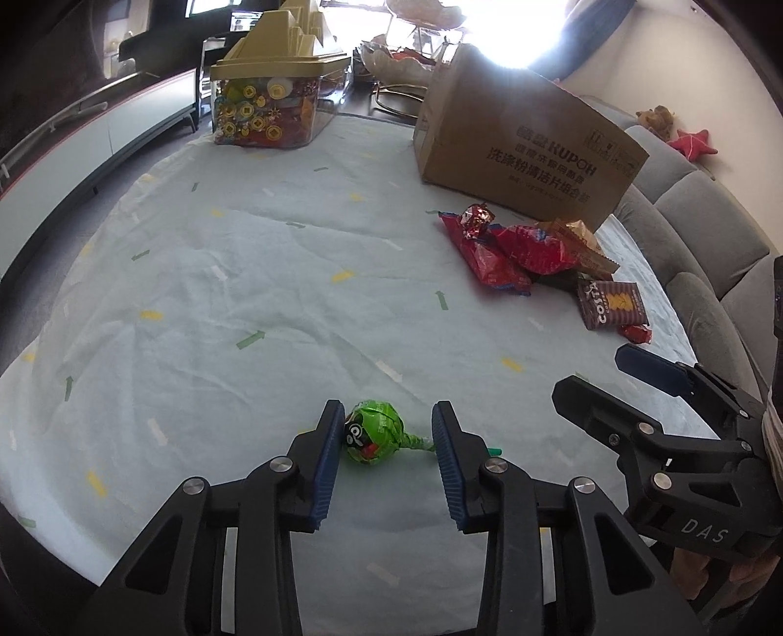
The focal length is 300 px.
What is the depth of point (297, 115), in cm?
24.0
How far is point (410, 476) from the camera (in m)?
0.119
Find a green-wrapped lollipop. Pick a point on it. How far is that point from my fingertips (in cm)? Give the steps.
Where the fingertips would meet: pixel (387, 410), depth ≈ 13.1 cm
Green-wrapped lollipop: pixel (373, 434), depth ≈ 9.7 cm
Ahead = object depth - fingertip depth = 9.7 - 13.1 = -3.4 cm
Right of the fingertips ≈ -0.5 cm
Down from the fingertips ≈ -0.1 cm
Total distance = √(ahead² + right² + down²) = √((-3.4)² + (-0.5)² + (-0.1)²) = 3.4 cm
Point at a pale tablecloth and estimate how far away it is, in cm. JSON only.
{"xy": [245, 274], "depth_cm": 15.9}
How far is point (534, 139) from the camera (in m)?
0.216
